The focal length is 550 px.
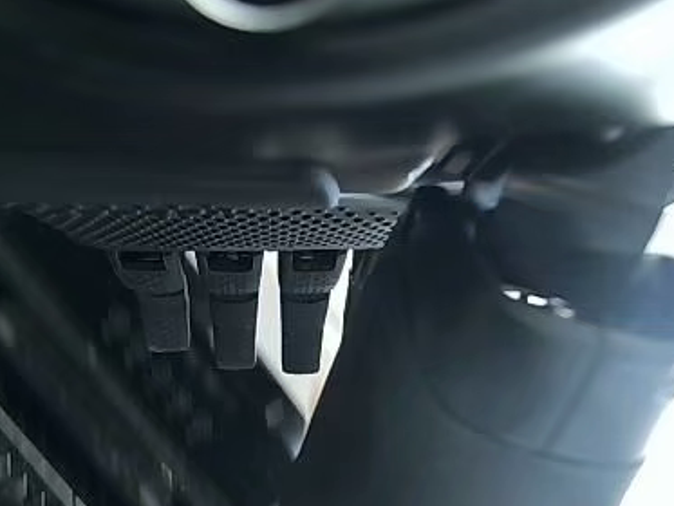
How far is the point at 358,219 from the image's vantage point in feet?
0.294

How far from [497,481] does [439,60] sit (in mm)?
47

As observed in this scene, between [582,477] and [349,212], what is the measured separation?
48 mm

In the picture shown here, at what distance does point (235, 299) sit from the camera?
5.95 inches

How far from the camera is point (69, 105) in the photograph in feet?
0.178

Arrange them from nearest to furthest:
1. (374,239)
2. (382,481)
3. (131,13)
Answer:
(131,13) → (382,481) → (374,239)

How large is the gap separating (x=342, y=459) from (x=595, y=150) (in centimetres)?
4.9

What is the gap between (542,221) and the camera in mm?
63

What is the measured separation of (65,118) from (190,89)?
0.014 meters

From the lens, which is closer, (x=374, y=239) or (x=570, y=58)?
(x=570, y=58)

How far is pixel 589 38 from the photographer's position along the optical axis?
5.3cm

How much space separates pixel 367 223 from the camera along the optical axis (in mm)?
92

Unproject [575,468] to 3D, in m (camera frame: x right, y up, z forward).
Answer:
(0.028, -0.025, 0.064)

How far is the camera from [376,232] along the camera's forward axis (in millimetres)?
95

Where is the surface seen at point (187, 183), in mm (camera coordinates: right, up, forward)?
(-17, 8, 64)

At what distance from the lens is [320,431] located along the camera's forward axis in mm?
79

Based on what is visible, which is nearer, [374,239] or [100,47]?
[100,47]

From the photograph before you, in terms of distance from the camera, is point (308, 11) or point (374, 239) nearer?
point (308, 11)

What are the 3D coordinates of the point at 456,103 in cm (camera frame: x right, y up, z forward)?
(1.1, 1.4, 5.7)

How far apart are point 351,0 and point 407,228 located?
2.7cm

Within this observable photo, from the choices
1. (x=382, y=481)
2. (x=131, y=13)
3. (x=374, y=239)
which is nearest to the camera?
(x=131, y=13)

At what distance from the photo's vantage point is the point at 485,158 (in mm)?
64
